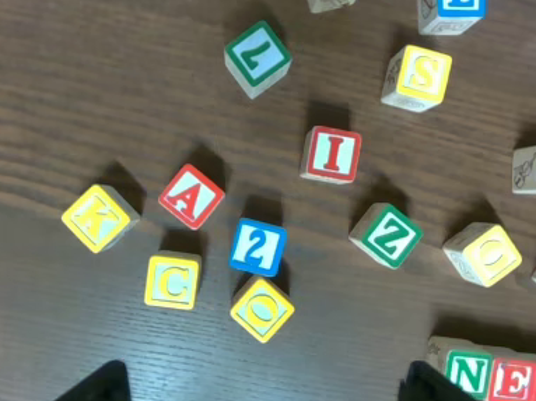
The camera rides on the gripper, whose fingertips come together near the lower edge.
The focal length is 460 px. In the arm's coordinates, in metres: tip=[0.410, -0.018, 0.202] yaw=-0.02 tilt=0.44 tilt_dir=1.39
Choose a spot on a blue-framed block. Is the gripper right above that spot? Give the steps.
Blue-framed block: pixel (241, 266)
Spot straight below the gripper: (236, 270)
Gap right in the image ≈ 0.003 m
Gap up in the image ≈ 0.006 m
Image right, in the arm's axes = (cos(yaw), sin(yaw)) = (cos(-0.02), sin(-0.02)) = (1.000, -0.020)
Image up, in the arm's axes = (-sin(yaw), cos(yaw)) = (0.020, 1.000)
Move = gap right × image right + gap up × image up = 0.003 × (1.000, -0.020) + 0.006 × (0.020, 1.000) = (0.003, 0.006) m
New position = tip + move = (0.410, -0.018) + (0.003, 0.006) = (0.413, -0.012) m
Distance to move = √(0.003² + 0.006²) = 0.007 m
Lined up (within 0.02 m)? 0.007 < 0.02, so yes
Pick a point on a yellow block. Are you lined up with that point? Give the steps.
Yellow block: pixel (263, 309)
Spot straight below the gripper: (236, 270)
Gap right in the image ≈ 0.016 m
Gap up in the image ≈ -0.021 m
Image right, in the arm's axes = (cos(yaw), sin(yaw)) = (cos(-0.02), sin(-0.02)) = (1.000, -0.020)
Image up, in the arm's axes = (-sin(yaw), cos(yaw)) = (0.020, 1.000)
Move = gap right × image right + gap up × image up = 0.016 × (1.000, -0.020) + (-0.021) × (0.020, 1.000) = (0.016, -0.021) m
New position = tip + move = (0.410, -0.018) + (0.016, -0.021) = (0.426, -0.039) m
Distance to move = √(0.016² + (-0.021)²) = 0.026 m
Lined up (within 0.02 m)? 0.026 ≥ 0.02, so no
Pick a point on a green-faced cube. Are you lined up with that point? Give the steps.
Green-faced cube: pixel (256, 56)
Spot straight below the gripper: (236, 270)
Gap right in the image ≈ 0.011 m
Gap up in the image ≈ 0.130 m
Image right, in the arm's axes = (cos(yaw), sin(yaw)) = (cos(-0.02), sin(-0.02)) = (1.000, -0.020)
Image up, in the arm's axes = (-sin(yaw), cos(yaw)) = (0.020, 1.000)
Move = gap right × image right + gap up × image up = 0.011 × (1.000, -0.020) + 0.130 × (0.020, 1.000) = (0.014, 0.130) m
New position = tip + move = (0.410, -0.018) + (0.014, 0.130) = (0.424, 0.112) m
Distance to move = √(0.014² + 0.130²) = 0.131 m
Lined up (within 0.02 m)? 0.131 ≥ 0.02, so no
